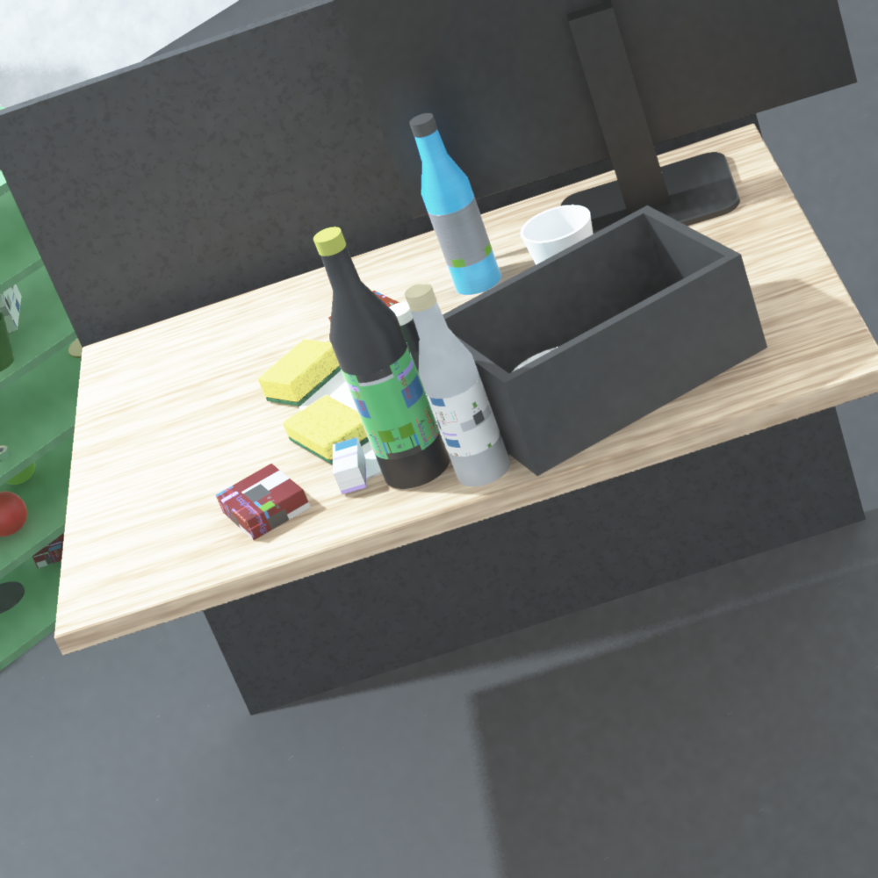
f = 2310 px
| the sponge at (299, 373) distance from the bottle at (456, 394) (m) | 0.38 |
| range to the monitor at (589, 88) (m) | 2.80 |
| lens-to-spot at pixel (680, 250) distance (m) | 2.59 |
| depth at the sponge at (299, 373) (m) | 2.76 |
| the spot at pixel (473, 354) range from camera (m) | 2.48 |
| the bottle at (456, 394) camera depth (m) | 2.43 |
